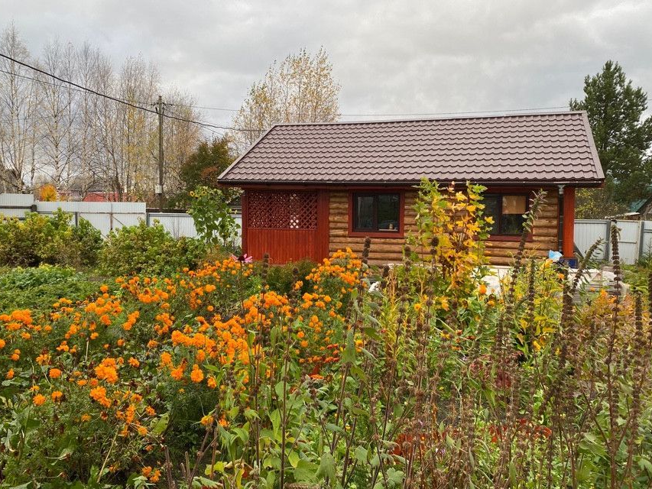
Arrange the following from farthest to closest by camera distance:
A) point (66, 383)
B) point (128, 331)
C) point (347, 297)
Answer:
point (347, 297), point (128, 331), point (66, 383)

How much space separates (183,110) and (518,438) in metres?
35.2

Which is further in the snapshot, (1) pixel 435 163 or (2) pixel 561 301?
(1) pixel 435 163

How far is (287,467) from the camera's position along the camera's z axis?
6.43 ft

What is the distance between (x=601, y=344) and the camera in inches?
94.3

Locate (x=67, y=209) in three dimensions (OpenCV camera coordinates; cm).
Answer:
(-1125, -151, 2025)

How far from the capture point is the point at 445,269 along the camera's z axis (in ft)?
17.5

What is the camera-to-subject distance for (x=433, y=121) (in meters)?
13.0

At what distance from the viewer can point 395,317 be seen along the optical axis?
4.19m

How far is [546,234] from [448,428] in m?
9.34

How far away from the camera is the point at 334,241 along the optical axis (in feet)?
36.9

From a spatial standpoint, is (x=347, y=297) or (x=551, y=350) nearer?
(x=551, y=350)

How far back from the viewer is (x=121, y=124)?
31.1m

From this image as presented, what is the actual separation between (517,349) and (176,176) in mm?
30826

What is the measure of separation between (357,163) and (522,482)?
10.3m

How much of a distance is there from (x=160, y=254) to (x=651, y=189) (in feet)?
92.0

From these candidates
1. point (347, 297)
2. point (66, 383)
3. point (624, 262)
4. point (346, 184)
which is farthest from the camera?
point (624, 262)

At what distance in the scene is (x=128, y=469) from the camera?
8.49 ft

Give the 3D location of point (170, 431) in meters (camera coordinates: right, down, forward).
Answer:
(-0.91, 1.09, 2.72)

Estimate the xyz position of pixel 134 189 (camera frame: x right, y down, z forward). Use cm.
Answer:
(-1341, -384, 3271)

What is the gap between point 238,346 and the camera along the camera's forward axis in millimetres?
2350

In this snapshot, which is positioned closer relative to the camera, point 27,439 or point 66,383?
point 27,439

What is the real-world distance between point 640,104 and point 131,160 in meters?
31.1
